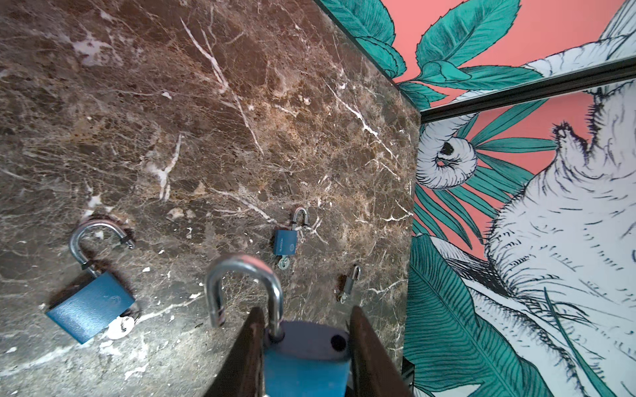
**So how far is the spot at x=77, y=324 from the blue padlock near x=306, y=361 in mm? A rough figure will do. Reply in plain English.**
distance from the spot at x=77, y=324 to the blue padlock near x=306, y=361 is roughly 232 millimetres

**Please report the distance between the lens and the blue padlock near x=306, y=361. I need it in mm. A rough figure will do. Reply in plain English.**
By my estimate, the blue padlock near x=306, y=361 is 81 millimetres from the camera.

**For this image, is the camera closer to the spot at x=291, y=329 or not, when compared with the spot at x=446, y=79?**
Yes

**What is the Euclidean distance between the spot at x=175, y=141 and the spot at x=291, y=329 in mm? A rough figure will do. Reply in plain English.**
In the real scene, the spot at x=175, y=141 and the spot at x=291, y=329 are separated by 240 millimetres, point to point.

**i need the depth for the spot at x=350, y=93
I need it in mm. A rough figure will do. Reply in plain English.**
The spot at x=350, y=93 has a depth from the camera of 463 millimetres.

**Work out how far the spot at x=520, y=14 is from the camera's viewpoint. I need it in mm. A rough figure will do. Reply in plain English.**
The spot at x=520, y=14 lies at roughly 414 millimetres from the camera.

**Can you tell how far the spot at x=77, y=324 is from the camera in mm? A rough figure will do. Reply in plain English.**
In this image, the depth of the spot at x=77, y=324 is roughly 191 millimetres.

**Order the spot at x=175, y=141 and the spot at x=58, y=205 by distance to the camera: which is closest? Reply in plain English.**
Measured from the camera, the closer of the spot at x=175, y=141 and the spot at x=58, y=205 is the spot at x=58, y=205.

